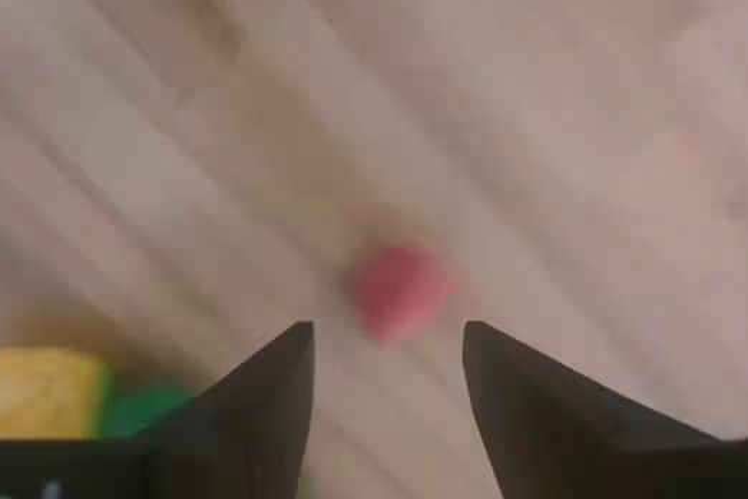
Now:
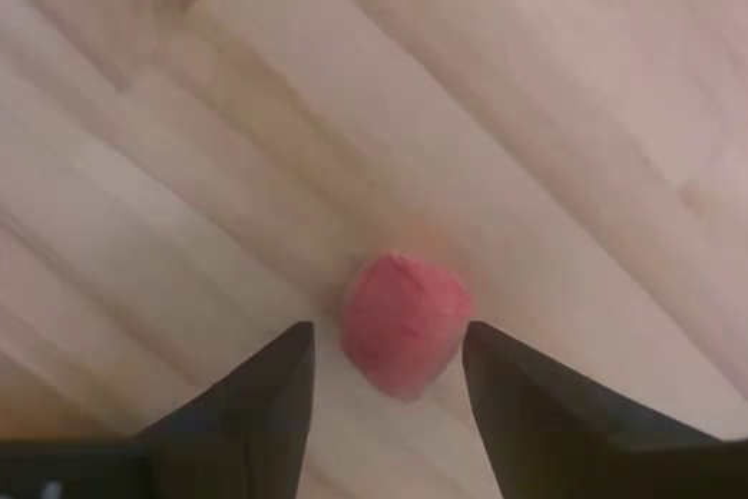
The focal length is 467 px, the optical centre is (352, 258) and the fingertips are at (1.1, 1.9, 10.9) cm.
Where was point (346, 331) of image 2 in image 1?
[348, 297]
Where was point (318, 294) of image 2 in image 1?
[325, 270]
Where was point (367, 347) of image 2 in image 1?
[362, 310]
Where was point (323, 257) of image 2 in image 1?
[331, 241]
